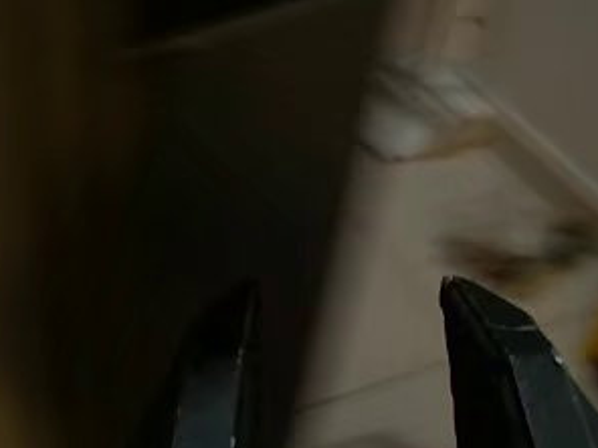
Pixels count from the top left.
What's the depth of the spot at (249, 293) in this frame? Round it. Use a full sentence.
Relative to the camera, the spot at (249, 293) sits at a depth of 9 cm.
Can you tell how far the spot at (493, 267) is from the camera? Round it. Use a full sentence.
The range from the camera to the spot at (493, 267) is 113 cm.
how far is it the spot at (227, 406) to the spot at (493, 267)
Round it. Use a full sentence.
The spot at (493, 267) lies at a distance from the spot at (227, 406) of about 109 cm.
distance from camera to the spot at (566, 394)? Round it. Use a full sentence.
From the lens, the spot at (566, 394) is about 8 cm away.
What depth does the camera see the spot at (227, 406) at? Round it. Use a full sentence.
The camera sees the spot at (227, 406) at a depth of 8 cm.
distance from camera to the spot at (542, 446)? Round it. Use a full sentence.
The distance from the camera to the spot at (542, 446) is 8 cm.
Tell me the distance between the spot at (566, 394) and the spot at (251, 331). Round it. Use a full sentence.
Going straight from the spot at (566, 394) to the spot at (251, 331) covers 3 cm.
